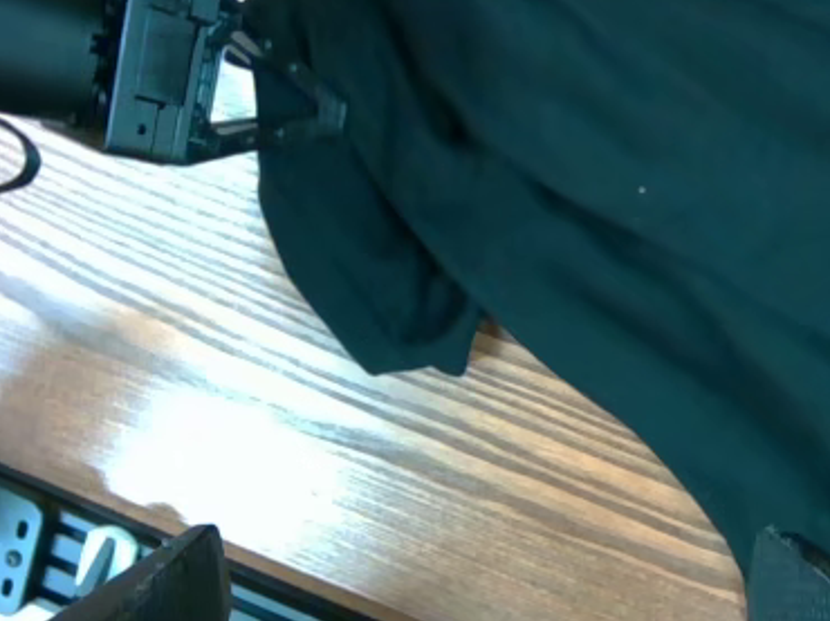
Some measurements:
Query: In the direction the gripper is pointing, how far off is the dark fabric located at (797, 155) (centimetres)? Number only.
Result: 23.0
Query: Does the end effector have to travel left to line up with the dark fabric located at (797, 155)? Answer yes or no.
Result: no
